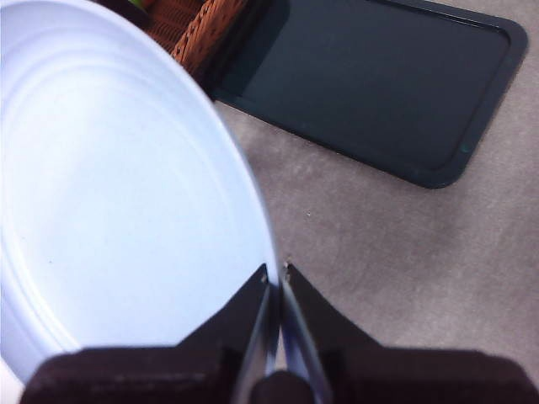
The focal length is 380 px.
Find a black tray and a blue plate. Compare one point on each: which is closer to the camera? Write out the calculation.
Black tray: at (370, 76), depth ≈ 35.1 cm
Blue plate: at (119, 194), depth ≈ 16.8 cm
Compare the depths: 16.8 < 35.1
Answer: blue plate
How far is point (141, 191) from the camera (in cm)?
16.3
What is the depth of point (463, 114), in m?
0.318
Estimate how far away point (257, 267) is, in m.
0.140
